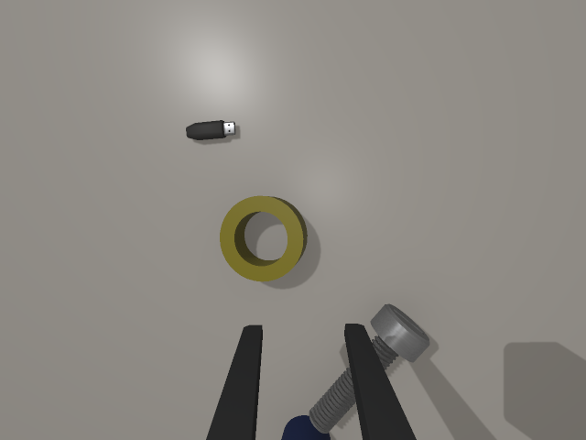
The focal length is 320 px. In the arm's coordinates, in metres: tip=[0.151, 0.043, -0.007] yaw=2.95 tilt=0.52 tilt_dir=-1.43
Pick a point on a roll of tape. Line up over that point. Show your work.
Roll of tape: at (240, 248)
Going straight down, the gripper lands at: (319, 282)
Gap right in the picture ≈ -0.047 m
Gap up in the picture ≈ 0.021 m
Picture right, in the arm's axes = (cos(yaw), sin(yaw)) = (cos(2.95), sin(2.95)) = (-0.982, 0.190)
Picture up, in the arm's axes = (-sin(yaw), cos(yaw)) = (-0.190, -0.982)
Move = gap right × picture right + gap up × picture up = -0.047 × (-0.982, 0.190) + 0.021 × (-0.190, -0.982) = (0.042, -0.030) m
Goal = tip + move = (0.151, 0.043) + (0.042, -0.030) = (0.193, 0.013) m
Distance to move = √(0.042² + (-0.030)²) = 0.052 m
Lined up before moving (within 0.02 m)? 0.052 ≥ 0.02, so no
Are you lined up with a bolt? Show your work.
Bolt: at (396, 338)
Going straight down, the gripper lands at: (319, 282)
Gap right in the picture ≈ 0.043 m
Gap up in the picture ≈ -0.020 m
Picture right, in the arm's axes = (cos(yaw), sin(yaw)) = (cos(2.95), sin(2.95)) = (-0.982, 0.190)
Picture up, in the arm's axes = (-sin(yaw), cos(yaw)) = (-0.190, -0.982)
Move = gap right × picture right + gap up × picture up = 0.043 × (-0.982, 0.190) + (-0.020) × (-0.190, -0.982) = (-0.038, 0.028) m
Goal = tip + move = (0.151, 0.043) + (-0.038, 0.028) = (0.113, 0.071) m
Distance to move = √((-0.038)² + 0.028²) = 0.047 m
Lined up (within 0.02 m)? 0.047 ≥ 0.02, so no
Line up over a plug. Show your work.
Plug: at (211, 130)
Going straight down, the gripper lands at: (319, 282)
Gap right in the picture ≈ -0.067 m
Gap up in the picture ≈ 0.094 m
Picture right, in the arm's axes = (cos(yaw), sin(yaw)) = (cos(2.95), sin(2.95)) = (-0.982, 0.190)
Picture up, in the arm's axes = (-sin(yaw), cos(yaw)) = (-0.190, -0.982)
Move = gap right × picture right + gap up × picture up = -0.067 × (-0.982, 0.190) + 0.094 × (-0.190, -0.982) = (0.048, -0.105) m
Goal = tip + move = (0.151, 0.043) + (0.048, -0.105) = (0.199, -0.062) m
Distance to move = √(0.048² + (-0.105)²) = 0.115 m
Lined up before moving (within 0.02 m)? 0.115 ≥ 0.02, so no
